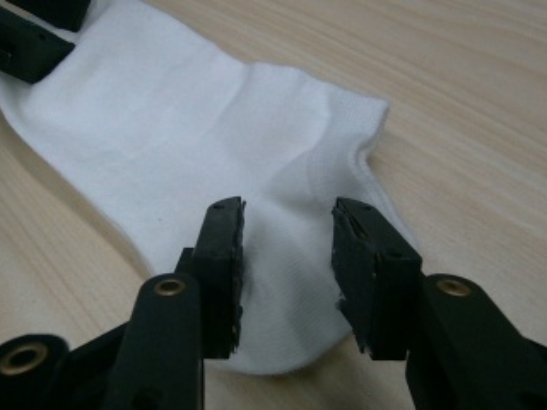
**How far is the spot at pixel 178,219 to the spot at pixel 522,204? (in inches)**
4.3

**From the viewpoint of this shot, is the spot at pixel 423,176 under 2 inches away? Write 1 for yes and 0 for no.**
0

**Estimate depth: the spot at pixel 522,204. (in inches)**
4.8

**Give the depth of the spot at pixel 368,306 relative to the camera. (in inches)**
2.9

